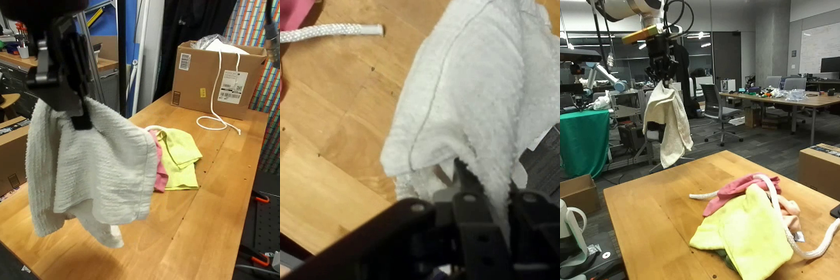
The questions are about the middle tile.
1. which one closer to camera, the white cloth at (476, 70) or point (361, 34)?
The white cloth at (476, 70).
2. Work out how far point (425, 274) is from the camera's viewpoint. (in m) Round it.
0.12m.
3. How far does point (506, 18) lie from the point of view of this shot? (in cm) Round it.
17cm.
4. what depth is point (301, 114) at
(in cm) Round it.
54cm.
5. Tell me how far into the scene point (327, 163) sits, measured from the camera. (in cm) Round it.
55cm.
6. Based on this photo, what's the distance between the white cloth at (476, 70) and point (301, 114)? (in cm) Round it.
43cm.
